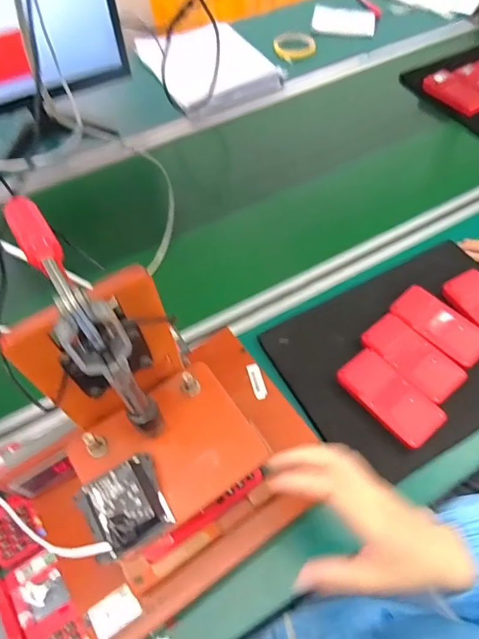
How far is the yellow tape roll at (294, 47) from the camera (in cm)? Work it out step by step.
Edges: (272, 47), (316, 47)
Actual size: about 10.0 cm
Size in the image = 316 - 272 = 44 px
Focal length: about 440 px
Distance from the camera = focal length * actual size / size in the image = 440 * 10.0 / 44 = 100.0 cm
